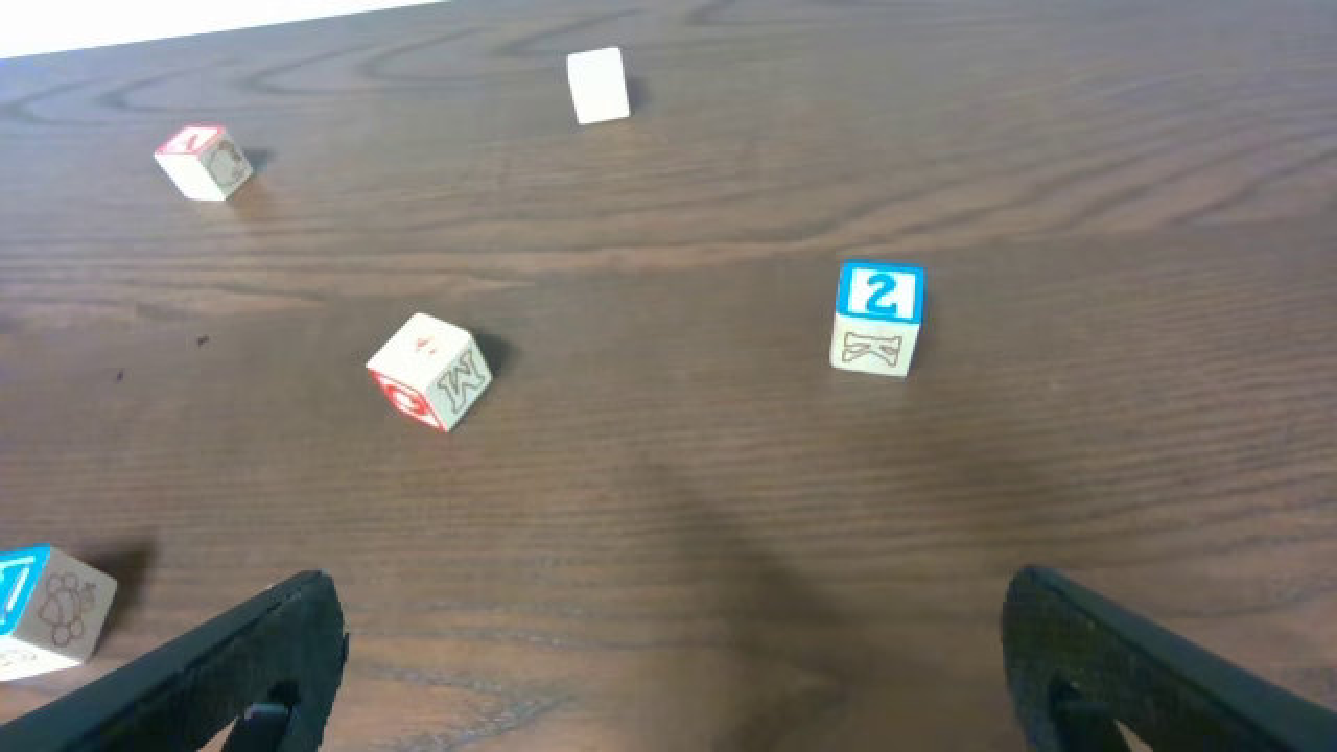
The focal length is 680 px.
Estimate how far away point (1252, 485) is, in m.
0.216
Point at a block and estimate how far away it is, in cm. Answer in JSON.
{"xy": [57, 594], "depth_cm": 21.8}
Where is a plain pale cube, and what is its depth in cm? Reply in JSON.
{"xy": [596, 76], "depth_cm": 38.6}
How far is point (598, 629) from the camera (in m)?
0.212
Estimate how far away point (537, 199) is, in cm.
35.9
